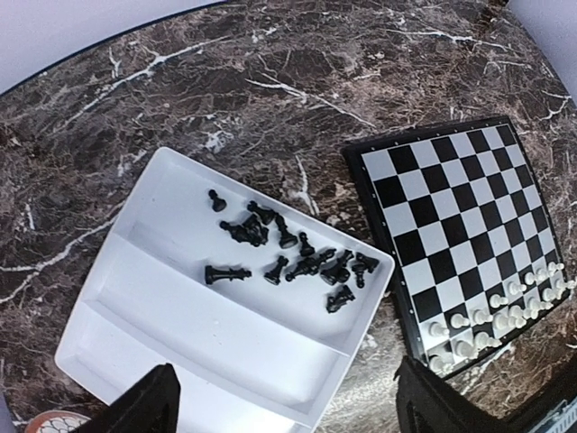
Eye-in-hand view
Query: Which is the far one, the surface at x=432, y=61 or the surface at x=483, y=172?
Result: the surface at x=432, y=61
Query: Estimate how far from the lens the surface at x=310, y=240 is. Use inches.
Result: 12.5 in
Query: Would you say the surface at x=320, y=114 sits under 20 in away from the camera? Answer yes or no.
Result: yes
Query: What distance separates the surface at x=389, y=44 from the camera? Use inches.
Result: 15.4 in
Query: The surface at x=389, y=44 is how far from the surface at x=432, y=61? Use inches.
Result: 2.8 in
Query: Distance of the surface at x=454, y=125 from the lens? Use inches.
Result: 13.6 in
